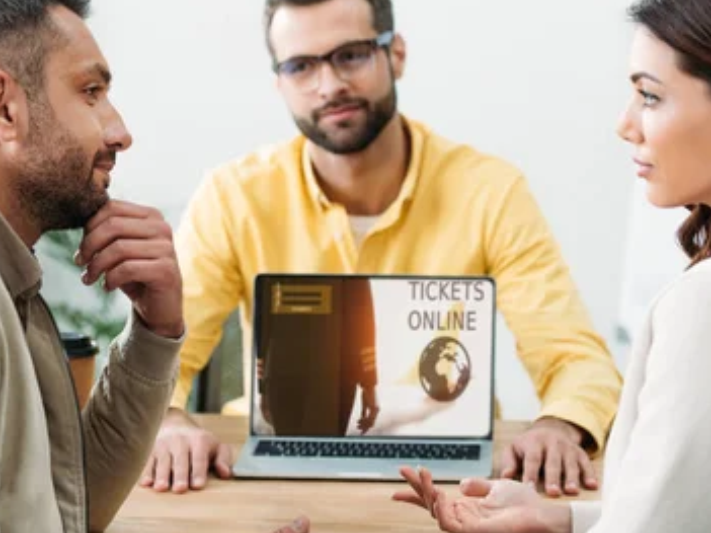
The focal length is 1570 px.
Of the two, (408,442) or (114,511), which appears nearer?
(114,511)

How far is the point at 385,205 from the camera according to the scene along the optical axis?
294 cm

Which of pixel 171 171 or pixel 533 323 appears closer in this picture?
pixel 533 323

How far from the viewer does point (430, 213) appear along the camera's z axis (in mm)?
2883

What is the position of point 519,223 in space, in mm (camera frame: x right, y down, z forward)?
(294, -76, 2820)

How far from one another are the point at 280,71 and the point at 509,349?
161 cm

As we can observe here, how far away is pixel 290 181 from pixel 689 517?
5.44ft

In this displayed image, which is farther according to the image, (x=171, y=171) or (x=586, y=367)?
(x=171, y=171)

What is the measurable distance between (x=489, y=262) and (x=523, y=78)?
1522 millimetres

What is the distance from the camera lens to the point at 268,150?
2.98 meters

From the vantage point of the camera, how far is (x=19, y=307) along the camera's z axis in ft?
5.30

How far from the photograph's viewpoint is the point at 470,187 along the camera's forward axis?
2.89 metres

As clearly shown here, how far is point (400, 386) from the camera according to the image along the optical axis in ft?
7.31

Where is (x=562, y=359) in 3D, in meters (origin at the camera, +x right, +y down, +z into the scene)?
(0.34, 0.15, 2.59)

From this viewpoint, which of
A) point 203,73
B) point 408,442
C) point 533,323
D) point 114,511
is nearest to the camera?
point 114,511

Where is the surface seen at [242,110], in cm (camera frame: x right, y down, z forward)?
(-31, -42, 428)

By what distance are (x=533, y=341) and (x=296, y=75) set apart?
677mm

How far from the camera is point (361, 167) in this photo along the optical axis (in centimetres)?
291

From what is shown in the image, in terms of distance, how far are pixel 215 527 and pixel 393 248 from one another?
110 centimetres

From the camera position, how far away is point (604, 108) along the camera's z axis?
4.28 meters

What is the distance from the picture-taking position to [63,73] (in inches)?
63.8

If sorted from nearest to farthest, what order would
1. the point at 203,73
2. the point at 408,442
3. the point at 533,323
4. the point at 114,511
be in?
the point at 114,511 < the point at 408,442 < the point at 533,323 < the point at 203,73

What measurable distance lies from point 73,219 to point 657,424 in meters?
0.69
